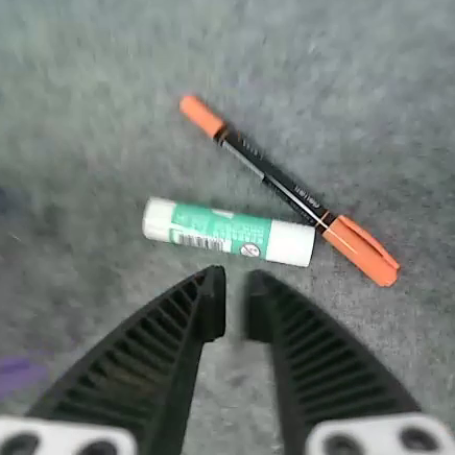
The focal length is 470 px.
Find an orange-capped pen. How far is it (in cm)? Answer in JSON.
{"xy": [287, 190], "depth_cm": 24.8}
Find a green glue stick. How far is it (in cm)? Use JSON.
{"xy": [228, 233], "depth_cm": 23.3}
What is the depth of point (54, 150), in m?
0.264
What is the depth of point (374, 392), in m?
0.086
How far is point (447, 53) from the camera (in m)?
0.272
